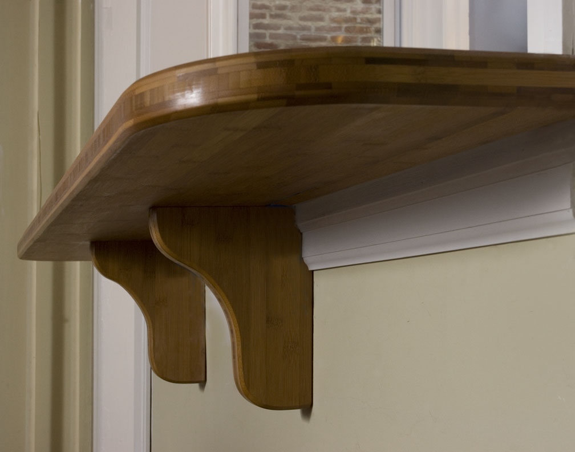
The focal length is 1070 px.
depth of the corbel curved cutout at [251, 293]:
1.32 m.
